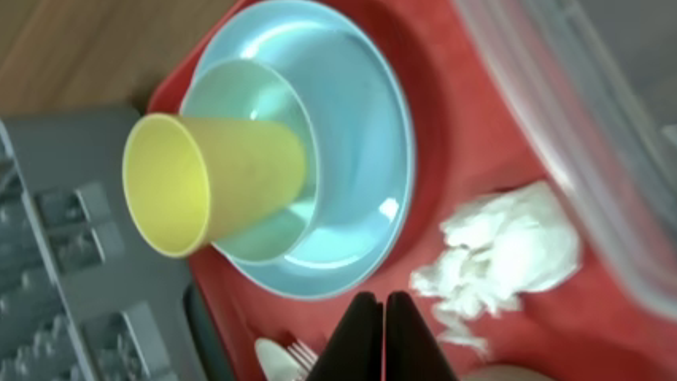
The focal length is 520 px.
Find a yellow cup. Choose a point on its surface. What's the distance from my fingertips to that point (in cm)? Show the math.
Where the fingertips would meet: pixel (380, 314), depth ≈ 9.5 cm
Yellow cup: pixel (212, 169), depth ≈ 25.3 cm
Ahead = object depth − fingertip depth = 25.3 − 9.5 = 15.8 cm
Right of the fingertips ≈ -8.3 cm
Down from the fingertips ≈ -1.3 cm
Distance = √(ahead² + right² + down²) = √(15.8² + (-8.3)² + (-1.3)²) = 17.9 cm
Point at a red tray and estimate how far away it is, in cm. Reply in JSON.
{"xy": [625, 356], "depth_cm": 24.0}
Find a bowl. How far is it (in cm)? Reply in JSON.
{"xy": [239, 92], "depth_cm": 31.8}
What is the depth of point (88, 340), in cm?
32.2
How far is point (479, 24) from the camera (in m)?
0.161
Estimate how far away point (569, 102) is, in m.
0.178
